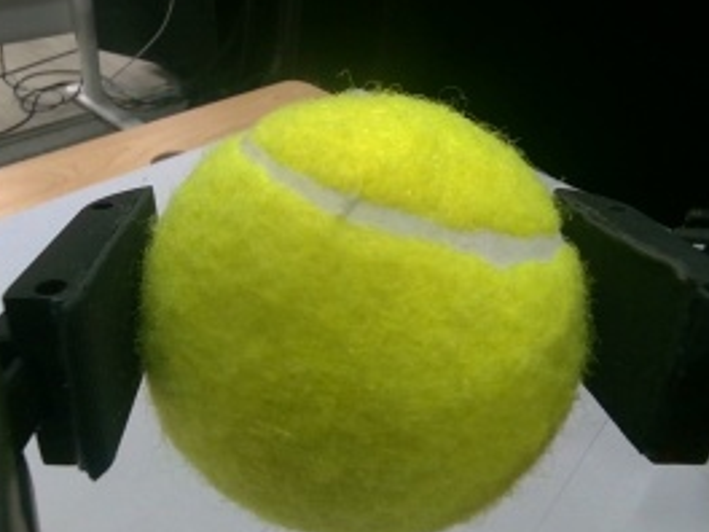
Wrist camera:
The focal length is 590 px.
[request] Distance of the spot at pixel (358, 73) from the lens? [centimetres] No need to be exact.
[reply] 160 centimetres.
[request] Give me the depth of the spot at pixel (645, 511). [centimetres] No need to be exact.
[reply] 31 centimetres.
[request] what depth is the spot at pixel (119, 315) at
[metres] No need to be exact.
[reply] 0.08 metres.
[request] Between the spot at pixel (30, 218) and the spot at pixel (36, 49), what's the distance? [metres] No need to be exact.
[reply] 2.38 metres.
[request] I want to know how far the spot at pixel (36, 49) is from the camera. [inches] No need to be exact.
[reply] 92 inches.
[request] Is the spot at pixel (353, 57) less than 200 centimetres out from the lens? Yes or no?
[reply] Yes.
